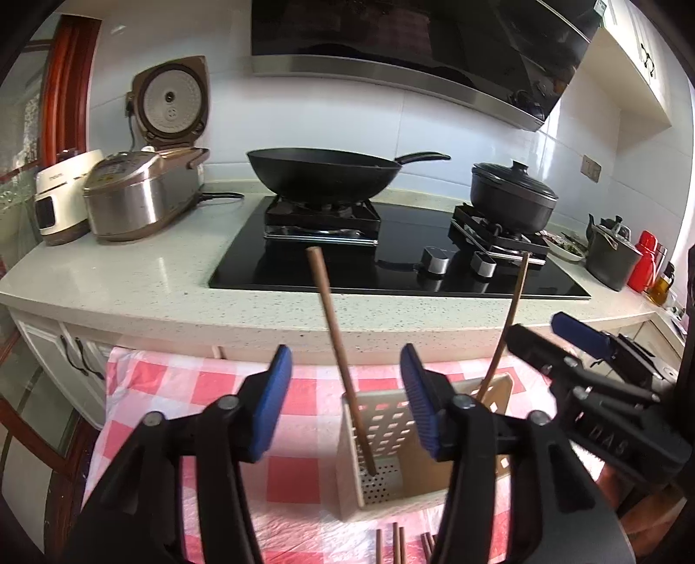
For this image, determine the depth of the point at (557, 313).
16.4 cm
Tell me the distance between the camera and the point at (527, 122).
60.9 cm
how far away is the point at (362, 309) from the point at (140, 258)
41.5 cm
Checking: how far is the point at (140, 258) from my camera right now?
39.1 cm
